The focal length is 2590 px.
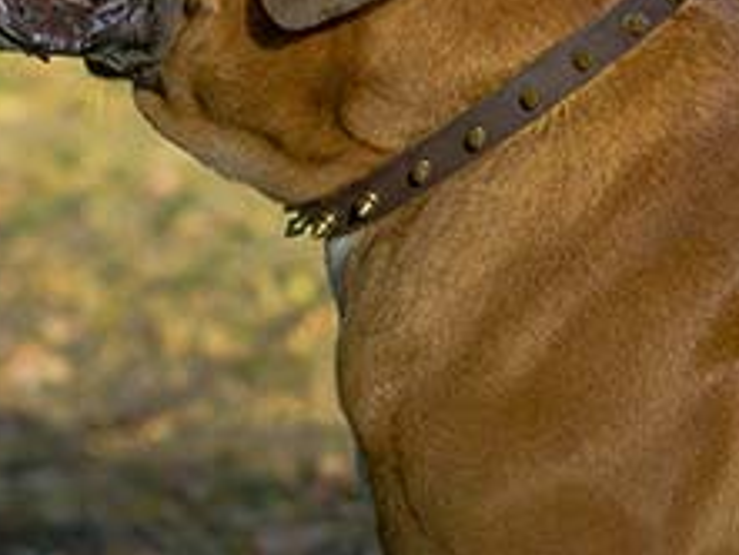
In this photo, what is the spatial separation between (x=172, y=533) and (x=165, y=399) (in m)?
1.13

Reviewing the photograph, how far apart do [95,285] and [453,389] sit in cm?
516

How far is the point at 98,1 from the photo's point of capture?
12.4 feet

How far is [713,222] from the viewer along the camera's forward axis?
11.3 ft

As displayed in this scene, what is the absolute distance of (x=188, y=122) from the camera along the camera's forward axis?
12.5ft

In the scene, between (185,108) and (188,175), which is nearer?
(185,108)

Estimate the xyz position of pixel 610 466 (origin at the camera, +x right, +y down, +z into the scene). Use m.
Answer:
(0.31, 0.24, 3.32)

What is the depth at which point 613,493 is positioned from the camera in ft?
10.9

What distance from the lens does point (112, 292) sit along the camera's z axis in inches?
331

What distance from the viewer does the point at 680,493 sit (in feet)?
11.0

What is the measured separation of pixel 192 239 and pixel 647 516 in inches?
227

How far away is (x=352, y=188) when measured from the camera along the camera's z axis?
3.65 m

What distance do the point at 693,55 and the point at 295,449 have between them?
3.55 metres

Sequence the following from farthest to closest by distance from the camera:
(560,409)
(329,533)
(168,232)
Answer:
(168,232)
(329,533)
(560,409)

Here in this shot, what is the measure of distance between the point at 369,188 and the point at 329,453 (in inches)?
133

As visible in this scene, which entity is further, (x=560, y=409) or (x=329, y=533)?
(x=329, y=533)

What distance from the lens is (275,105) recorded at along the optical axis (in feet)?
12.1

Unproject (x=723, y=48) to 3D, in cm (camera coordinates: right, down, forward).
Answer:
(49, -32, 358)

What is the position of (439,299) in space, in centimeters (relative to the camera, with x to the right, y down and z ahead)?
(9, 3, 348)

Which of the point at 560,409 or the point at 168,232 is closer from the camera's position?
the point at 560,409

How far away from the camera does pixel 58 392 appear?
7.51 metres

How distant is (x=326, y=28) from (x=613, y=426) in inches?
27.4

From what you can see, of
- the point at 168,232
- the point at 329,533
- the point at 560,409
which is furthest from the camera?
the point at 168,232
